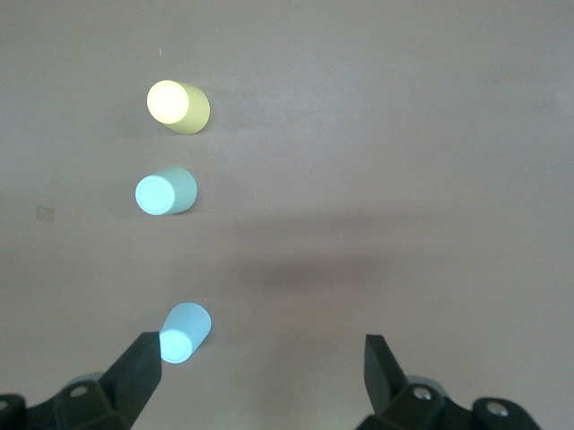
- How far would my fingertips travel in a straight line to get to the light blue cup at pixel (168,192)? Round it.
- The light blue cup at pixel (168,192) is 37 centimeters away.
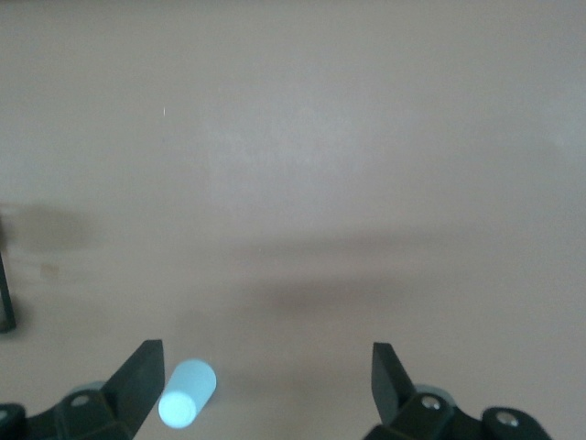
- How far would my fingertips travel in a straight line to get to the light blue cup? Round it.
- The light blue cup is 44 centimeters away.
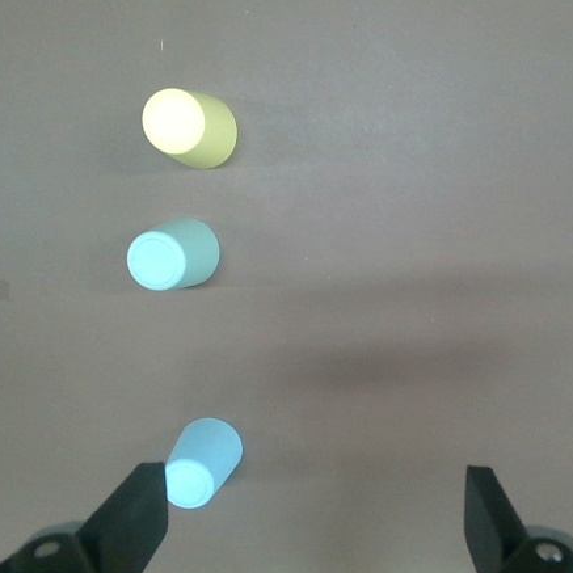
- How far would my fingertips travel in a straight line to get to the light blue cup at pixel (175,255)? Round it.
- The light blue cup at pixel (175,255) is 36 centimeters away.
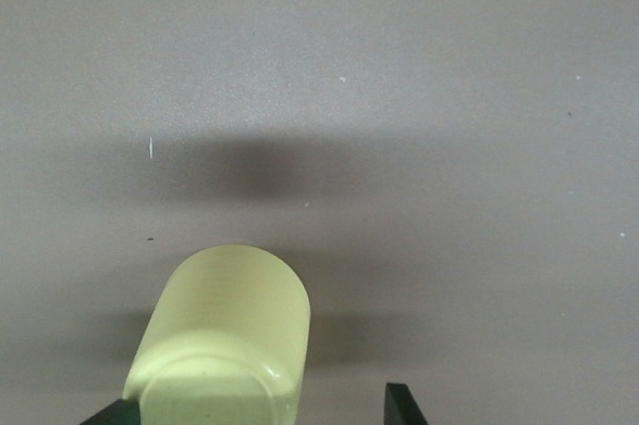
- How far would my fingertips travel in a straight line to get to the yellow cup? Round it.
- The yellow cup is 4 centimeters away.
